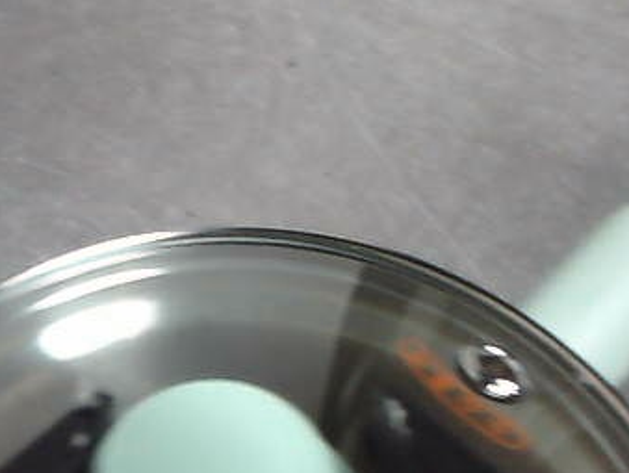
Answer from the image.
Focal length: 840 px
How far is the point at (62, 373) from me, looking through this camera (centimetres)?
16

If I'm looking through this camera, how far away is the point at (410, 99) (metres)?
0.45

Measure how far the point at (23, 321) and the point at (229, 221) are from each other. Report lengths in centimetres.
22

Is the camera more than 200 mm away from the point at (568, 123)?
yes

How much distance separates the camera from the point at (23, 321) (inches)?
7

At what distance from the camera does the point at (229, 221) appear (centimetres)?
39

